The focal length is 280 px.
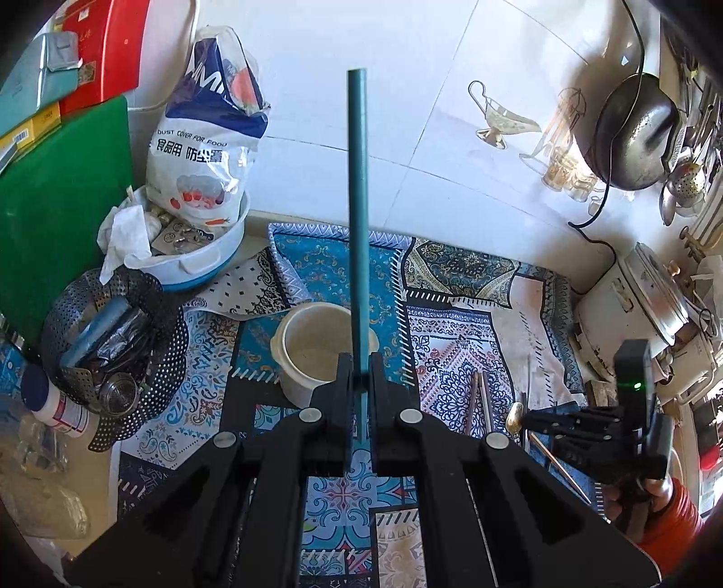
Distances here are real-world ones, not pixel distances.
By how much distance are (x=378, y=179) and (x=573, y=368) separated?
0.545 meters

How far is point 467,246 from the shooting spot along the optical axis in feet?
1.571

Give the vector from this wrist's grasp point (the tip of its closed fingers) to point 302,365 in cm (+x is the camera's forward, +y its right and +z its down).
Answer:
(18.3, -7.0, 5.2)

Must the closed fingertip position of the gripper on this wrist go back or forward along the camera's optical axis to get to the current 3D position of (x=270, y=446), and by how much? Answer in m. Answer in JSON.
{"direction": "back", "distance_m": 0.065}

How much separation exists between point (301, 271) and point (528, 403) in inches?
16.76

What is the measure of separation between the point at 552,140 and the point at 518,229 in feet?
0.599

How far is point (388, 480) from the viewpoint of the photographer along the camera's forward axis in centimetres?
25.7

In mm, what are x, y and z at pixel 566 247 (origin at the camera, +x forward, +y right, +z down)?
(470, 436, -93)

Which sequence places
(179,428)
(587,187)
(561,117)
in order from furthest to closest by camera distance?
(587,187) > (561,117) > (179,428)

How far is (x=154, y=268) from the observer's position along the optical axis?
0.794 feet

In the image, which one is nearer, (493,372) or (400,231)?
(493,372)

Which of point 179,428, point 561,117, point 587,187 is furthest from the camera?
point 587,187

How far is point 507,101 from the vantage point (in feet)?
0.903

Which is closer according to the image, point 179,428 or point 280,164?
point 179,428

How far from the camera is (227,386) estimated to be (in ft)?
0.912

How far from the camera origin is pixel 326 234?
42.3 centimetres

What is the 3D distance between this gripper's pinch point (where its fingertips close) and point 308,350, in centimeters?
20.5

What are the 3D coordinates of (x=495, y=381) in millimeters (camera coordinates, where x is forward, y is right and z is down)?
(379, 207, 139)

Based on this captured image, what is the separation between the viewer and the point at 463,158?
1.155ft

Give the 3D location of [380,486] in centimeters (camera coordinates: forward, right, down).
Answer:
(25.0, 2.0, 21.5)

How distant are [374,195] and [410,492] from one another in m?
0.405

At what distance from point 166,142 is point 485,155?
1.380 feet

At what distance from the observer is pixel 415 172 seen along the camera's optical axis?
37.5cm

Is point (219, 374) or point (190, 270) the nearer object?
point (190, 270)

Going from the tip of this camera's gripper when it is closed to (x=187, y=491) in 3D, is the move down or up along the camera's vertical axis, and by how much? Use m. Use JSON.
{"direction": "down", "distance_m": 0.017}

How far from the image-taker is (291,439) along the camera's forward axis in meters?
0.069

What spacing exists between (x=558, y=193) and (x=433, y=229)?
0.247 metres
